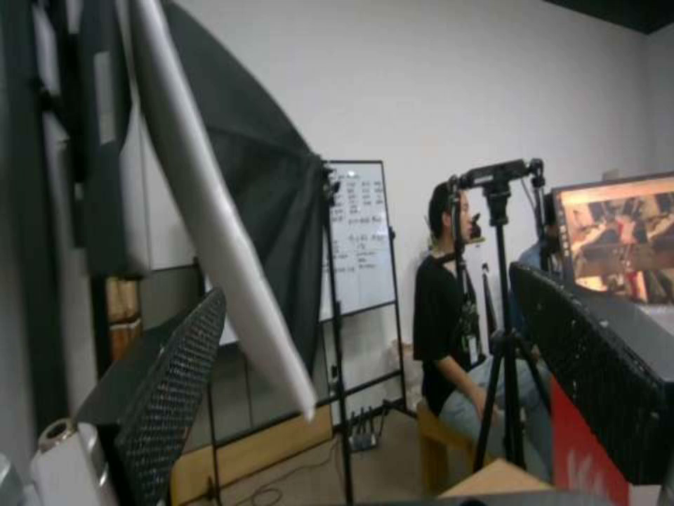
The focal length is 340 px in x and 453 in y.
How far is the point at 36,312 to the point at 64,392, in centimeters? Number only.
9.8
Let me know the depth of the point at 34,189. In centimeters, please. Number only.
50.2
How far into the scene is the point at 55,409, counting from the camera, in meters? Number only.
0.509
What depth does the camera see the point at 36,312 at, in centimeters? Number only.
49.9
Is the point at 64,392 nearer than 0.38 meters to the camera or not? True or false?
false
